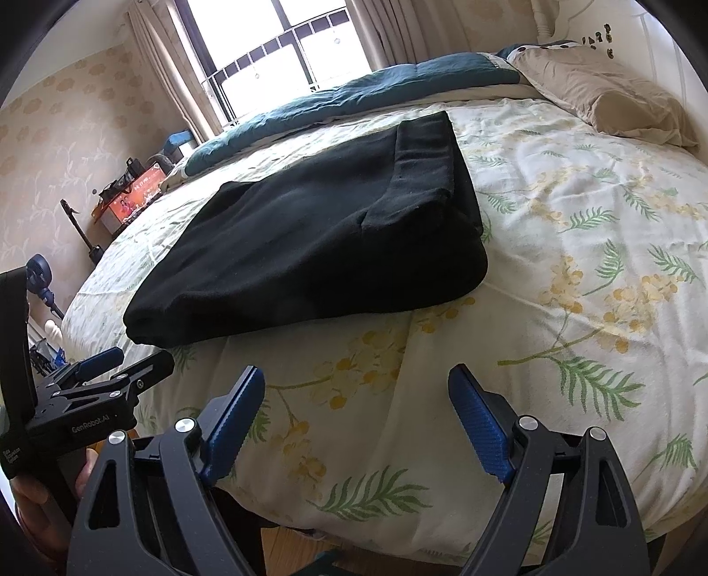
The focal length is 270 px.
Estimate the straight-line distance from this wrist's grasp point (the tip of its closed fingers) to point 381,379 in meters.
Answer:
0.015

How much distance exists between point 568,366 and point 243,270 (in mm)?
187

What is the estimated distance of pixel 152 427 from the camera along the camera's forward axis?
0.593 feet

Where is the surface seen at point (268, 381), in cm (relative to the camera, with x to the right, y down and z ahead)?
(-5.5, 5.1, 15.8)

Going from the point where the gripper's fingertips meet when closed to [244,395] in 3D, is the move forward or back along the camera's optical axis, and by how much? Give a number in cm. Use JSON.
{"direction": "back", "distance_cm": 3.6}

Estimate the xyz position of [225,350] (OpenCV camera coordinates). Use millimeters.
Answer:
(-101, 40, 190)

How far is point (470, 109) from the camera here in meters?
0.477

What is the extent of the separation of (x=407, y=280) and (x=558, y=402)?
0.100 meters

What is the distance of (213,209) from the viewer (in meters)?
0.290

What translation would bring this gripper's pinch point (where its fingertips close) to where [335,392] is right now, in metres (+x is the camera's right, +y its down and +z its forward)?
(-0.013, 0.014, 0.011)

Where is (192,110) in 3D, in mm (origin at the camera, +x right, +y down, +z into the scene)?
(-1271, -1445, 1436)

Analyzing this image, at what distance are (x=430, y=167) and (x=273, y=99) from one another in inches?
80.26

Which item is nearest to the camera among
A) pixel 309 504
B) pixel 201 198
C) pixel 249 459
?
pixel 309 504

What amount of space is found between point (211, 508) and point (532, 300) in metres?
0.169

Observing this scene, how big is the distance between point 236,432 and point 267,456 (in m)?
0.067

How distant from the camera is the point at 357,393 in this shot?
0.445 feet

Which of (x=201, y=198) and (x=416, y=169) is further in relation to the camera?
(x=201, y=198)

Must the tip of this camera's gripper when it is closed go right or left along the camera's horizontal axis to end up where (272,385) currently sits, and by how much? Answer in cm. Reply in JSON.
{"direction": "left", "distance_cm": 5.3}

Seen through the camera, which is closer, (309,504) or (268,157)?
(309,504)

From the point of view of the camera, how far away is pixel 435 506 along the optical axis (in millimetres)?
91

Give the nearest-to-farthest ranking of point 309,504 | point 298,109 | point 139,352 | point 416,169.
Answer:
point 309,504 < point 416,169 < point 139,352 < point 298,109

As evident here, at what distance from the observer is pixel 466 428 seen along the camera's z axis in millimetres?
90

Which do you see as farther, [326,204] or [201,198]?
[201,198]

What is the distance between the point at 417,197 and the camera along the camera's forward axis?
0.121 meters

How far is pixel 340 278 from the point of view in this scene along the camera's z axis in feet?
0.446

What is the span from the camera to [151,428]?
0.182 meters

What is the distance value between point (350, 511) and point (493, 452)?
80 mm
